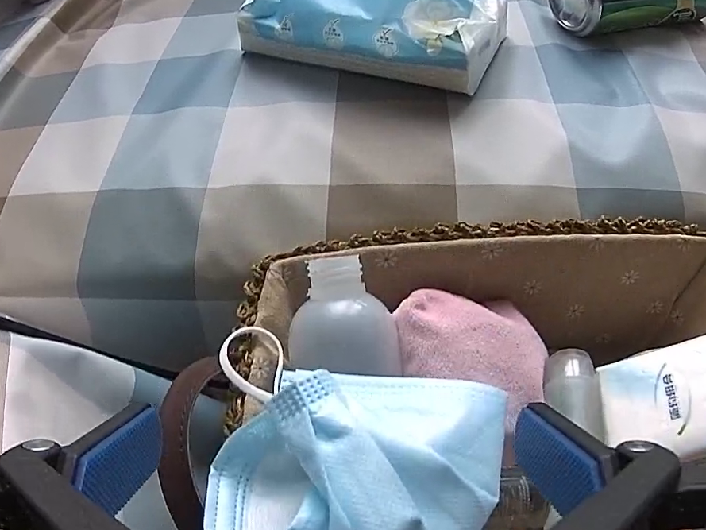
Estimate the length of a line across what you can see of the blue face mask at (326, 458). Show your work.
Real span ≈ 9.3 cm
Edges: (221, 448), (499, 476)
Apparent span = √((499 − 221)² + (476 − 448)²) = 279 px
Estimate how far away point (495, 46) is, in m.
0.33
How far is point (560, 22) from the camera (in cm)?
36.0
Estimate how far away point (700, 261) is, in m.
0.25
